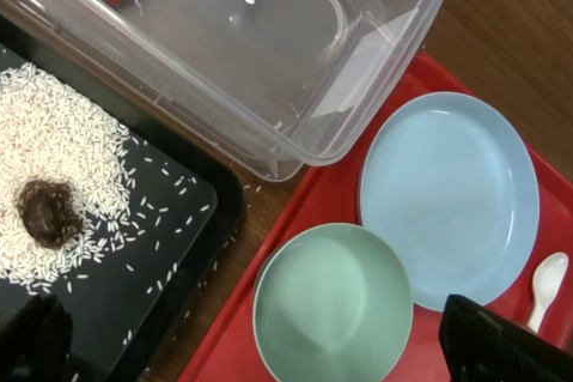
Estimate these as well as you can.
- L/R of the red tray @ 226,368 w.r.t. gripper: Left.
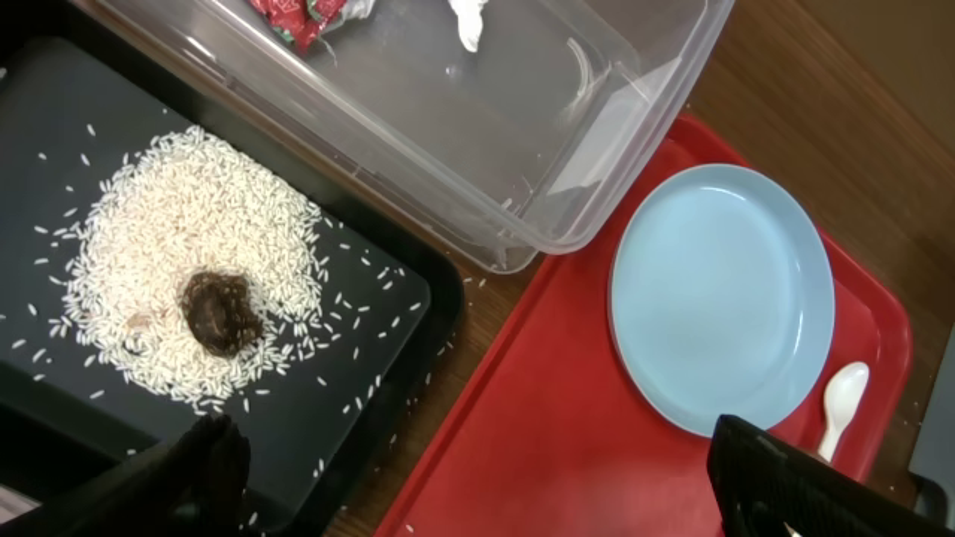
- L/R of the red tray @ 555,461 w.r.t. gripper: Right.
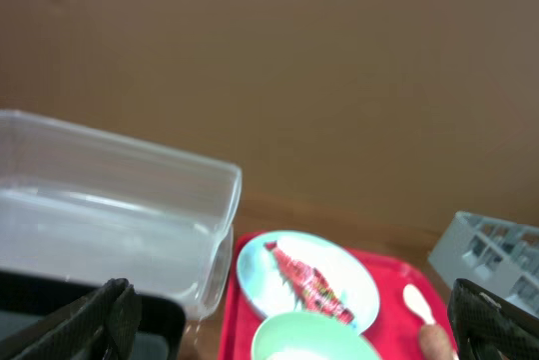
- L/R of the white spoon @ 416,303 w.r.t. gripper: Right.
